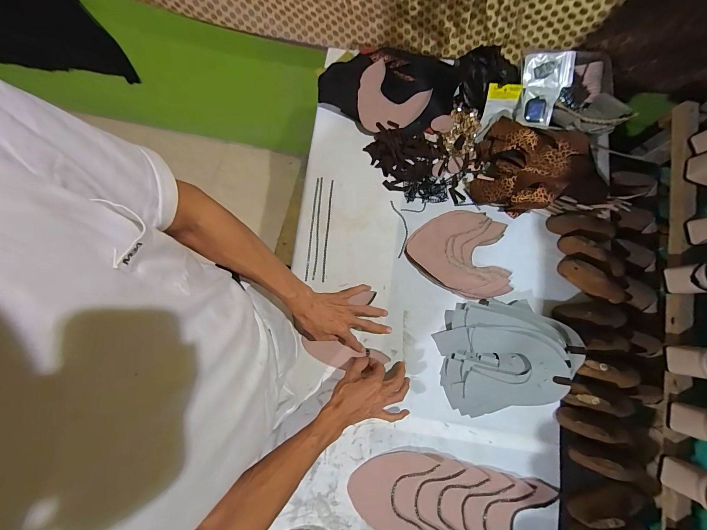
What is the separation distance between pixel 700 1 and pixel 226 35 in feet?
3.683

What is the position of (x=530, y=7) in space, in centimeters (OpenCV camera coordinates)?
(39.7, -57.9, 68.0)

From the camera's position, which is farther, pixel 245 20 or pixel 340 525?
pixel 245 20

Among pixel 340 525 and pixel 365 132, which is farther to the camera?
pixel 365 132

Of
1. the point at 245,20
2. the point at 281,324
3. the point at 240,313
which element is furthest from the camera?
the point at 245,20

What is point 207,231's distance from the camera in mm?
377

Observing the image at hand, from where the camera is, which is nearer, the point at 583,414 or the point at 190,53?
the point at 583,414

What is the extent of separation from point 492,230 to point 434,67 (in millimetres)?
412

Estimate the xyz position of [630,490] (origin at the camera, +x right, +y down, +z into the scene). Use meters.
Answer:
(0.503, 0.411, 0.550)

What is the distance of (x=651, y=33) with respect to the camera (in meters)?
0.669

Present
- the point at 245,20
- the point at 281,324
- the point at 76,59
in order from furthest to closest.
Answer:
1. the point at 76,59
2. the point at 245,20
3. the point at 281,324

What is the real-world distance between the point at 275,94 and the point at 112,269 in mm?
1139

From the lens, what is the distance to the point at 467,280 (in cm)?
63.6

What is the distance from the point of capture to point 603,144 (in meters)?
0.696

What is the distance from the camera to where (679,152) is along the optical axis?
0.584 metres

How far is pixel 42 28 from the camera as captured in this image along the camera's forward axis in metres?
1.099

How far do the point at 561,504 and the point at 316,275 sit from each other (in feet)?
2.126

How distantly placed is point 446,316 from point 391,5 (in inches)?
29.72

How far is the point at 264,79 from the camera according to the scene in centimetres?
107.9

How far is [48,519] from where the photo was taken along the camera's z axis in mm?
145

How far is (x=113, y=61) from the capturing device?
1.208 m

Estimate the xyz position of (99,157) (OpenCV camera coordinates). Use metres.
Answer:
(-0.209, -0.088, 0.248)

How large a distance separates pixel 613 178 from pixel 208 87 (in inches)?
54.17
